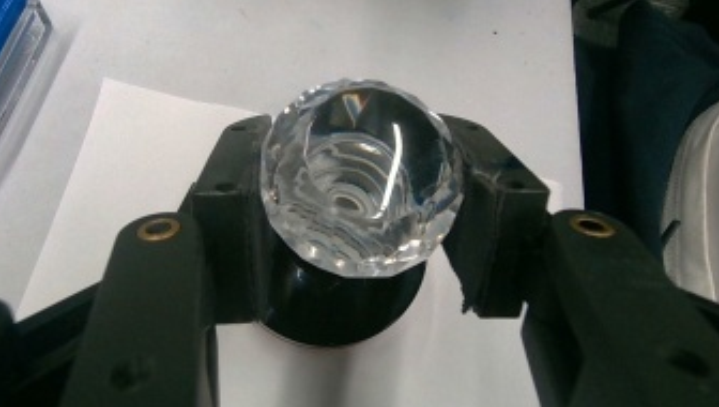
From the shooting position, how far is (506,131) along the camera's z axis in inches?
6.33

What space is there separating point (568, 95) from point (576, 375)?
12.8 centimetres

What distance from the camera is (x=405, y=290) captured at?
0.397ft

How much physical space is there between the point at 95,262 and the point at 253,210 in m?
0.066

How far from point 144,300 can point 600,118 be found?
25.1cm

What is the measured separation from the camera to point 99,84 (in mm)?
136

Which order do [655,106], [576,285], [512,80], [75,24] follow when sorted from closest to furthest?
[576,285]
[75,24]
[512,80]
[655,106]

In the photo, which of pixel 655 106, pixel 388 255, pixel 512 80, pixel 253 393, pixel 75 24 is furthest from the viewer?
pixel 655 106

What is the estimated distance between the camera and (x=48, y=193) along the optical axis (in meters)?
0.122

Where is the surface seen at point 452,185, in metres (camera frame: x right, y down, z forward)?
(0.018, -0.004, 0.093)

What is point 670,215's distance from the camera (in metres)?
0.211

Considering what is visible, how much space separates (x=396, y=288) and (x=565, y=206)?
0.238ft

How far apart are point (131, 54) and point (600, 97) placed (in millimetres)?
232

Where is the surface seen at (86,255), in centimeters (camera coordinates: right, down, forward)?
(-7.3, 1.4, 11.9)

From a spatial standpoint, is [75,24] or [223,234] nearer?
[223,234]

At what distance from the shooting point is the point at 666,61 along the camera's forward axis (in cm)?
25.0

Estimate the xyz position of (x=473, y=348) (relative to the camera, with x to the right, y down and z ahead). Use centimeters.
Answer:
(3.2, 4.0, 13.3)

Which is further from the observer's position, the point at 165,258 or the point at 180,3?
the point at 180,3

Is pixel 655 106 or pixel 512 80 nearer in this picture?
pixel 512 80

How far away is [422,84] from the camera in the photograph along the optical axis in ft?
0.524

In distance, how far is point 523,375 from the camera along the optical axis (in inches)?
5.27

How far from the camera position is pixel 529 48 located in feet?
0.577

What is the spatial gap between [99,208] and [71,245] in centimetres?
1.2
